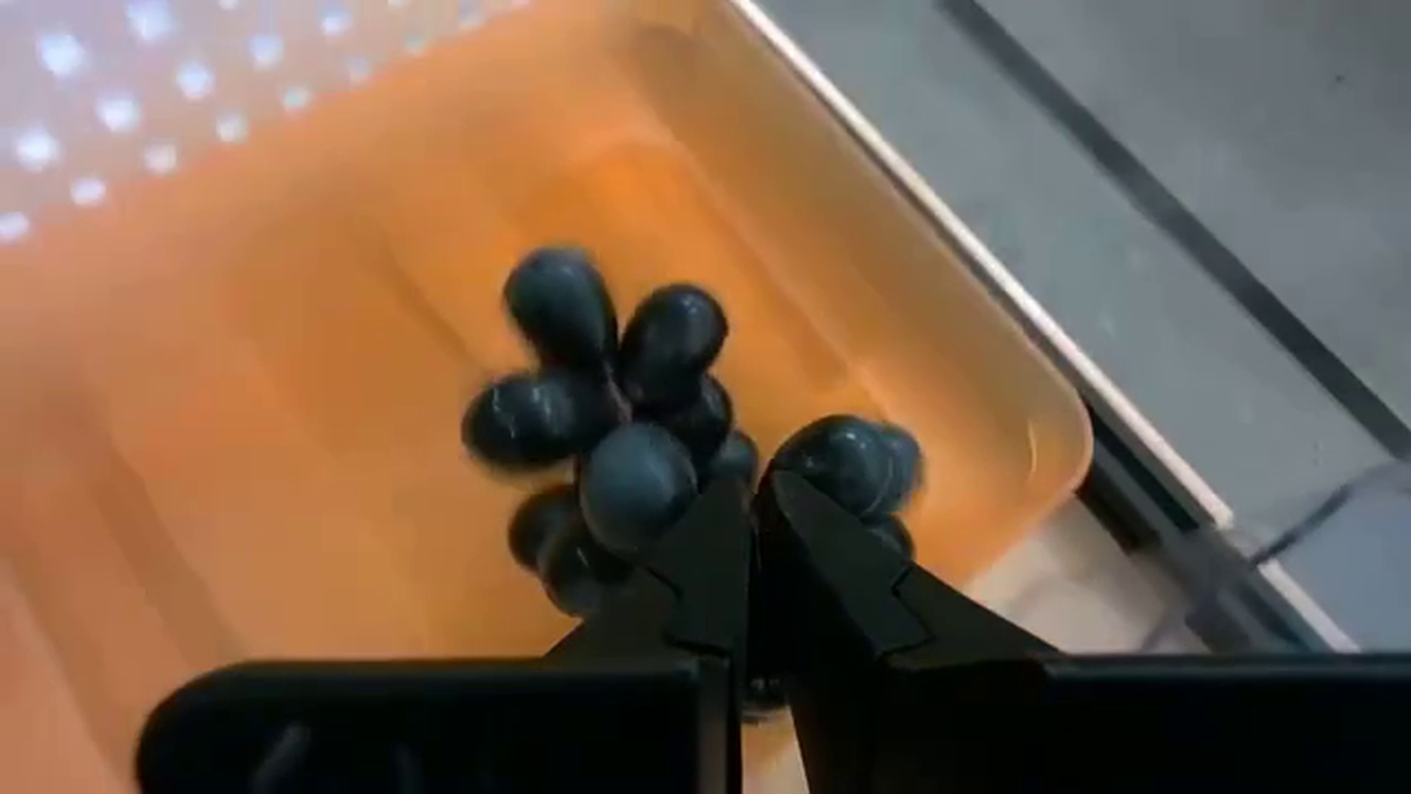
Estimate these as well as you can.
To reach where the fruit at (x=673, y=338) sits, must the orange tray at (x=256, y=338) move closer to the camera or farther from the camera?
Answer:
closer
Seen from the wrist camera, is moving the fruit at (x=673, y=338) toward the orange tray at (x=256, y=338) a move to the right or to the left?
Answer:
left
Would the robot find the fruit at (x=673, y=338) narrow enough for its fingers, which open to 1.2 inches? True or false?
Answer:
true
